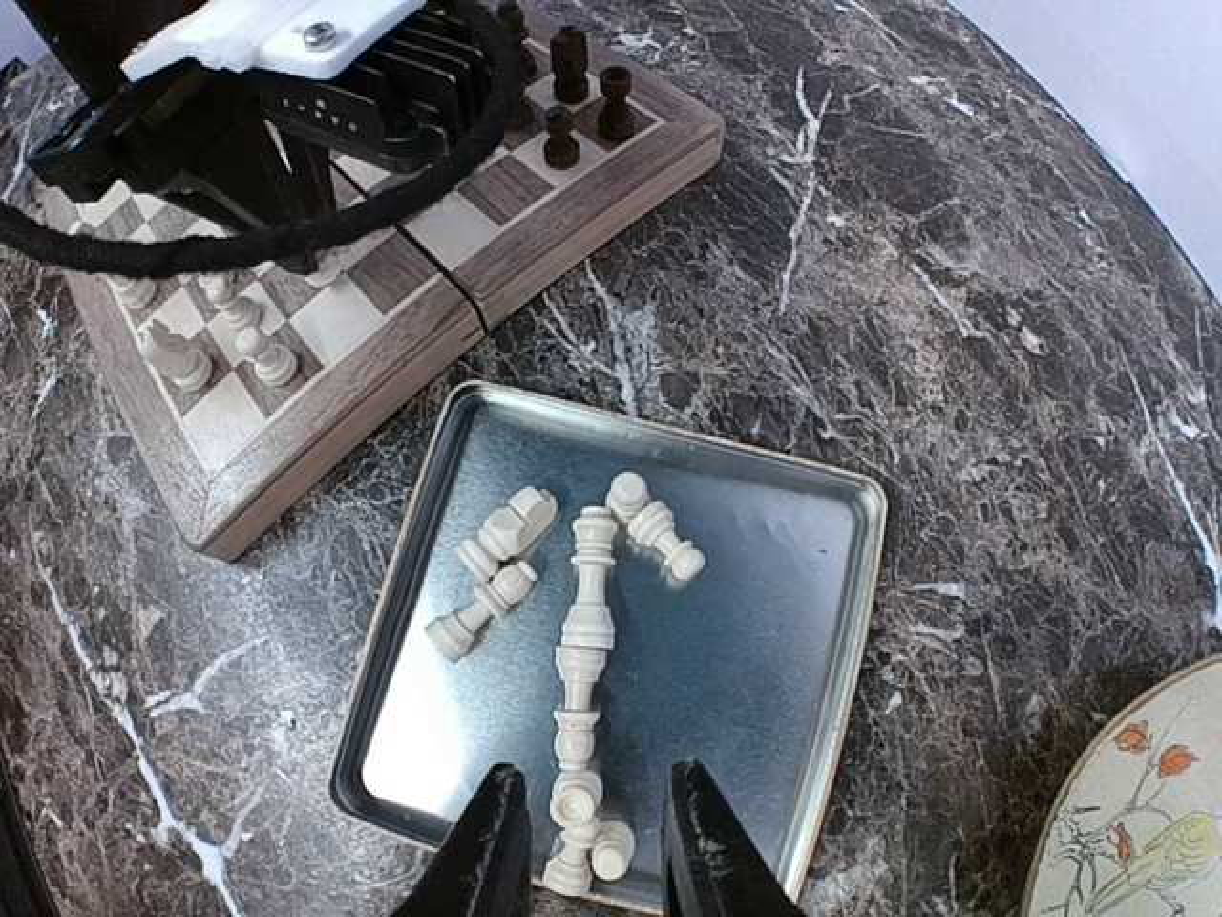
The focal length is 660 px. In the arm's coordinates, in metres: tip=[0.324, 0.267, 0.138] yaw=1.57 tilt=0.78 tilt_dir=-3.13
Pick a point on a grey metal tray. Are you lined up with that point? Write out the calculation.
Grey metal tray: at (732, 669)
Where the gripper would land if lowered vertically: (601, 731)
Gap right in the image ≈ 0.046 m
Gap up in the image ≈ 0.020 m
Image right, in the arm's axes = (cos(yaw), sin(yaw)) = (cos(1.57), sin(1.57)) = (0.001, 1.000)
Image up, in the arm's axes = (-sin(yaw), cos(yaw)) = (-1.000, 0.001)
Move = gap right · image right + gap up · image up = 0.046 · (0.001, 1.000) + 0.020 · (-1.000, 0.001) = (-0.020, 0.046) m
Target = tip + move = (0.324, 0.267) + (-0.020, 0.046) = (0.304, 0.313) m
Distance to move = √((-0.020)² + 0.046²) = 0.050 m
Lined up (within 0.02 m)? 0.050 ≥ 0.02, so no
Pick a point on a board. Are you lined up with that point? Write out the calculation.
Board: at (235, 449)
Where the gripper would land if lowered vertically: (601, 731)
Gap right in the image ≈ -0.137 m
Gap up in the image ≈ 0.096 m
Image right, in the arm's axes = (cos(yaw), sin(yaw)) = (cos(1.57), sin(1.57)) = (0.001, 1.000)
Image up, in the arm's axes = (-sin(yaw), cos(yaw)) = (-1.000, 0.001)
Move = gap right · image right + gap up · image up = -0.137 · (0.001, 1.000) + 0.096 · (-1.000, 0.001) = (-0.096, -0.137) m
Target = tip + move = (0.324, 0.267) + (-0.096, -0.137) = (0.228, 0.130) m
Distance to move = √((-0.096)² + (-0.137)²) = 0.167 m
Lined up (within 0.02 m)? 0.167 ≥ 0.02, so no
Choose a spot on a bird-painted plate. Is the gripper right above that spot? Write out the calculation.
Bird-painted plate: at (1089, 870)
Where the gripper would land if lowered vertically: (601, 731)
Gap right in the image ≈ 0.196 m
Gap up in the image ≈ -0.081 m
Image right, in the arm's axes = (cos(yaw), sin(yaw)) = (cos(1.57), sin(1.57)) = (0.001, 1.000)
Image up, in the arm's axes = (-sin(yaw), cos(yaw)) = (-1.000, 0.001)
Move = gap right · image right + gap up · image up = 0.196 · (0.001, 1.000) + (-0.081) · (-1.000, 0.001) = (0.081, 0.196) m
Target = tip + move = (0.324, 0.267) + (0.081, 0.196) = (0.405, 0.463) m
Distance to move = √(0.081² + 0.196²) = 0.212 m
Lined up (within 0.02 m)? 0.212 ≥ 0.02, so no
